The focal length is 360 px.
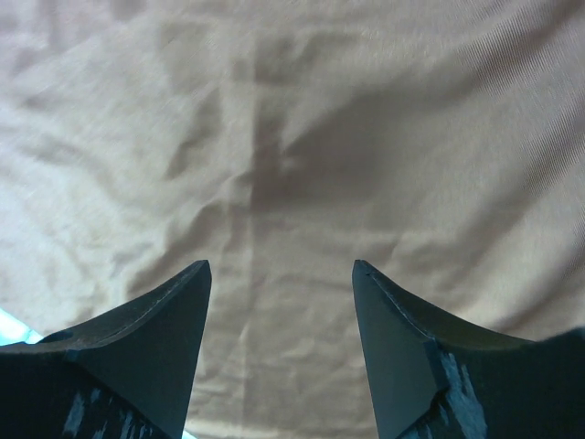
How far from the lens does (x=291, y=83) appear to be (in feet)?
0.446

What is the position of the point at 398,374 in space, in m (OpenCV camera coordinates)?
(0.025, 0.037, 0.086)

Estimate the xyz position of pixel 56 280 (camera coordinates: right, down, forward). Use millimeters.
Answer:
(-157, 39, 233)

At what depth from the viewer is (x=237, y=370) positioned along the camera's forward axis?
0.257 meters

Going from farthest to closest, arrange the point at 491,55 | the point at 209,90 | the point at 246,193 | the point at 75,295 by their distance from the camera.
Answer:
the point at 75,295 → the point at 246,193 → the point at 209,90 → the point at 491,55

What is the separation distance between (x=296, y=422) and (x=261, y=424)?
0.033 m

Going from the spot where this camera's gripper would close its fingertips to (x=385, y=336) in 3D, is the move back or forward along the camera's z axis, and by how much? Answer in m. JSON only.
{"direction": "back", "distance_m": 0.050}

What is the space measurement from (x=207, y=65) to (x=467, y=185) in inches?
4.49

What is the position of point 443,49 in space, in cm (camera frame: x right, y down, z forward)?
(5.0, -5.8, 12.1)

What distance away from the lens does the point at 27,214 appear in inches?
7.98

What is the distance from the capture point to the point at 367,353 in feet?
0.405

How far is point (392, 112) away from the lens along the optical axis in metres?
0.136

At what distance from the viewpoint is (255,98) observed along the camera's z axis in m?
0.142

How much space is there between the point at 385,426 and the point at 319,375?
149 millimetres

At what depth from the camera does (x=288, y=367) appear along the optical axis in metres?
0.243

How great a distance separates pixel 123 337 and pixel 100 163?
0.125 metres

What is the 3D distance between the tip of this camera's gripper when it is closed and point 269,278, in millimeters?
51

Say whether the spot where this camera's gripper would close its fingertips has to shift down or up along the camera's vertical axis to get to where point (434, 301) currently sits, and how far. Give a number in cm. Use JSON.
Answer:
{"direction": "down", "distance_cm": 2.2}

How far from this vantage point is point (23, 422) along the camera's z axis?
0.053 metres

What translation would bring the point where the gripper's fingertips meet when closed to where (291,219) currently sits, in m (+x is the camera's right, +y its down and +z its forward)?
(0.004, -0.020, 0.023)

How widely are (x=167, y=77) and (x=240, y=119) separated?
0.033m

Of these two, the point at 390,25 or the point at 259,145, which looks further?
the point at 259,145

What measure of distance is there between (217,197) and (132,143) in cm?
4.5

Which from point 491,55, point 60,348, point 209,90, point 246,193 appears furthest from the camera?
point 246,193

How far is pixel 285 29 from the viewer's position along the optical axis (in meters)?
0.126

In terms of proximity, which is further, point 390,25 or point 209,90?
point 209,90
